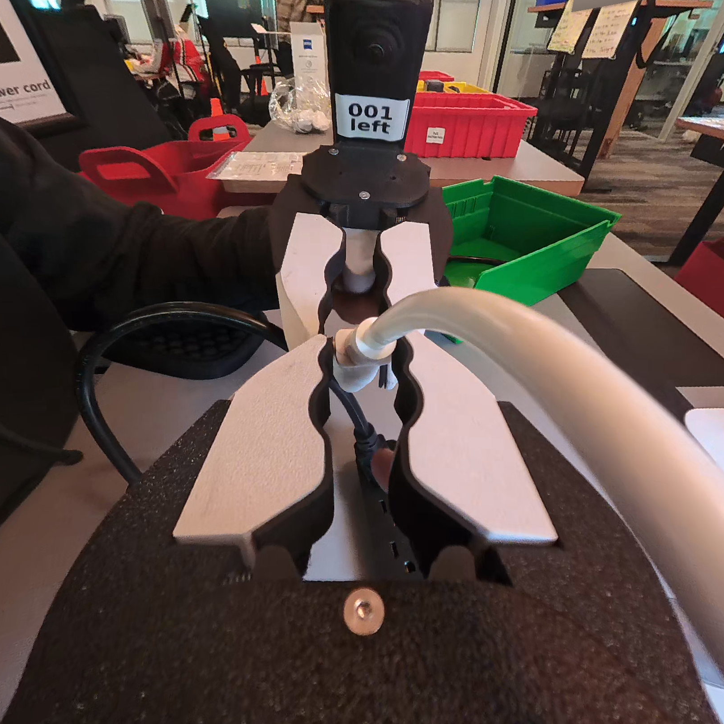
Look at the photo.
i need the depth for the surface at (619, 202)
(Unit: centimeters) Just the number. 288.1
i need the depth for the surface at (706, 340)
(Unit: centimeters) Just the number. 43.5
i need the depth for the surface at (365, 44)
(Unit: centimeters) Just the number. 15.2
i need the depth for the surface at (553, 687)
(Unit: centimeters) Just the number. 4.3
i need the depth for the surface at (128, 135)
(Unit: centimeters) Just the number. 95.1
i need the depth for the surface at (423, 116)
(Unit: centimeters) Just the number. 77.5
